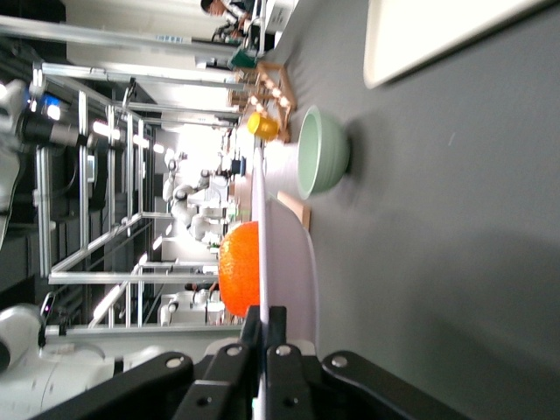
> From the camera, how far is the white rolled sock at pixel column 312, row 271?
White rolled sock not visible.
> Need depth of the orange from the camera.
Approximately 213 mm.
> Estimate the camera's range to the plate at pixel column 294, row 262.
Approximately 181 mm.
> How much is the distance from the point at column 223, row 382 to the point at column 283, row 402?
Approximately 20 mm.
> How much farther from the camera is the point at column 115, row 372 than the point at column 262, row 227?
Approximately 578 mm.
